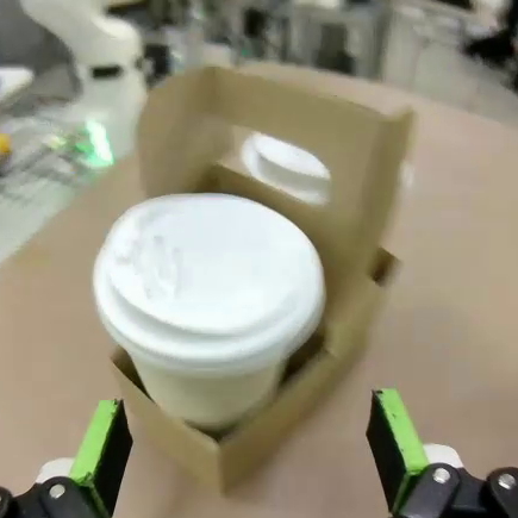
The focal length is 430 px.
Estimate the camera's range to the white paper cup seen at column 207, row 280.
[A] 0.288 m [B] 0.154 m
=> B
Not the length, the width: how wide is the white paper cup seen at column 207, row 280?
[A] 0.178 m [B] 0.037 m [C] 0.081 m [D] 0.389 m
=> C
